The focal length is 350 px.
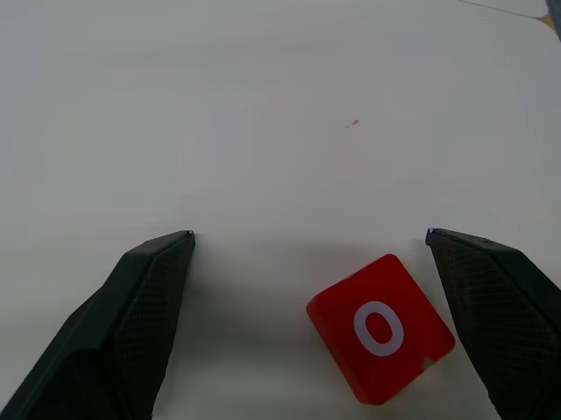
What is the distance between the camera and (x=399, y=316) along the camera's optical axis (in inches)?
3.62

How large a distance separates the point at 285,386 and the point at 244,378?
1.1cm

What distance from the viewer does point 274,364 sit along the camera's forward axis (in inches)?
3.64

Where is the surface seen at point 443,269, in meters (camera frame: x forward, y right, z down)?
(0.087, 0.042, 0.015)

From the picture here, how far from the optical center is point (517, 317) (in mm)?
64

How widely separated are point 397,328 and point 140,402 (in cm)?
6.3

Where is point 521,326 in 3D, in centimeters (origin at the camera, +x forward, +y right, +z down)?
(6.3, 4.5, 2.2)

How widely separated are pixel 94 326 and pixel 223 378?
1.63 inches

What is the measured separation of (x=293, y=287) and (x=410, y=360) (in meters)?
0.036

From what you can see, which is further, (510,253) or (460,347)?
(460,347)

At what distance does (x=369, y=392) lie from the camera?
0.273 ft

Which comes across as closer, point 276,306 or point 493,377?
point 493,377

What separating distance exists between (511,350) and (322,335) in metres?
0.043

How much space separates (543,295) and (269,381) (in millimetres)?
65

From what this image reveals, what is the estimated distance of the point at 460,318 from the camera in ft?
0.276

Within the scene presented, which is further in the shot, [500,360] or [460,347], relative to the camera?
[460,347]

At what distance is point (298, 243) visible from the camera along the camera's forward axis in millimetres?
107

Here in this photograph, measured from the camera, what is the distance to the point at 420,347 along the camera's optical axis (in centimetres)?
9.0

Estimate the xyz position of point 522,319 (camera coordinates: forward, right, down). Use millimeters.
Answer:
(63, 45, 20)

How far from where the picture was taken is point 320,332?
9.3 cm

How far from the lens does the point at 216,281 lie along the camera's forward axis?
99mm
